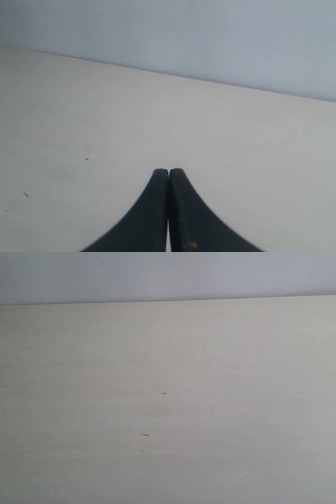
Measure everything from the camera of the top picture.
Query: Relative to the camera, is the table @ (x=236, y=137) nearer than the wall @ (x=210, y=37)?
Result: Yes.
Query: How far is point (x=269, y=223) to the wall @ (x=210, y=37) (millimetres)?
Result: ~483 millimetres.
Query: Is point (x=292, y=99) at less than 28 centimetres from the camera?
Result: No.
